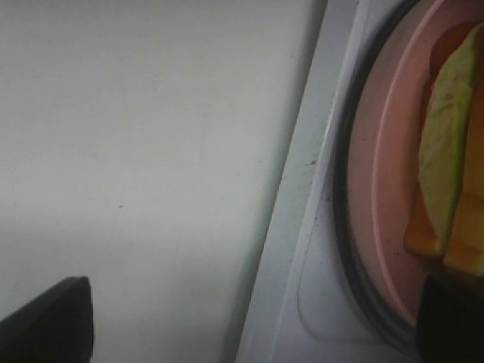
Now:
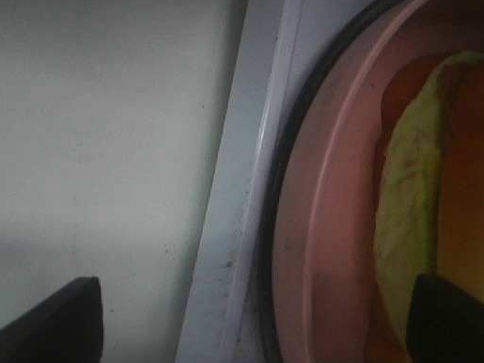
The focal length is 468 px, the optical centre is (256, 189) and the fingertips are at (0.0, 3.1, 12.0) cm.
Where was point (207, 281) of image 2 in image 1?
[294, 176]
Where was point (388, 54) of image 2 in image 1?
[438, 18]
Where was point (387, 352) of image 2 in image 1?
[421, 238]
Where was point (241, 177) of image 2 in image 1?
[324, 101]
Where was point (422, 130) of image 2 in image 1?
[460, 73]
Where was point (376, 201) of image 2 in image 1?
[422, 124]
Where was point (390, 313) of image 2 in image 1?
[427, 205]
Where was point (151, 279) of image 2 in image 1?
[249, 181]
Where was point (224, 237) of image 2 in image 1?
[309, 144]
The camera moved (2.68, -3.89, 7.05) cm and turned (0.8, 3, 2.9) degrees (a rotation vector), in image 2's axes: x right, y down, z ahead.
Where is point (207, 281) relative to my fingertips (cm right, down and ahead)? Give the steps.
Match in image 1: (294, 176)
Lens distortion: small
With the camera's turn undone = (294, 176) rotated by (-0.8, -3, -2.9) degrees = (269, 181)
Parallax in y = 181 - 281 = -100 px
Pixels from centre = 181 - 189 = -8 px
Depth = (focal length * move down - pixels from centre * move ahead) / parallax = (468 * (-3.89) - (-8) * 7.05) / (-100) = (-1820.52 - (-56.4)) / (-100) = -1764.12 / (-100) = 17.6 cm
Right of the camera = (x - centre x) * depth / focal length = (207 - 256) * 17.6 / 468 = -1.8 cm
Down from the camera = (y - centre y) * depth / focal length = (281 - 189) * 17.6 / 468 = 3.5 cm
From the fingertips = (right, down, depth) - fingertips = (-1.8, 3.5, 17.6) - (0.0, 3.1, 12.0) = (-1.8, 0.4, 5.6) cm
Is that point where the fingertips would close? no
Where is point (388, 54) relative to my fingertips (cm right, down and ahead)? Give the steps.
Match in image 1: (438, 18)
Lens distortion: small
With the camera's turn undone = (438, 18) rotated by (-0.8, -3, -2.9) degrees = (401, 20)
Parallax in y = 20 - 54 = -34 px
Pixels from centre = 20 - 189 = -169 px
Depth = (focal length * move down - pixels from centre * move ahead) / parallax = (468 * (-3.89) - (-169) * 7.05) / (-34) = (-1820.52 - (-1191.45)) / (-34) = -629.07 / (-34) = 18.5 cm
Right of the camera = (x - centre x) * depth / focal length = (388 - 256) * 18.5 / 468 = 5.2 cm
Down from the camera = (y - centre y) * depth / focal length = (54 - 189) * 18.5 / 468 = -5.3 cm
From the fingertips = (right, down, depth) - fingertips = (5.2, -5.3, 18.5) - (0.0, 3.1, 12.0) = (5.2, -8.4, 6.5) cm
Is that point where the fingertips would close? no
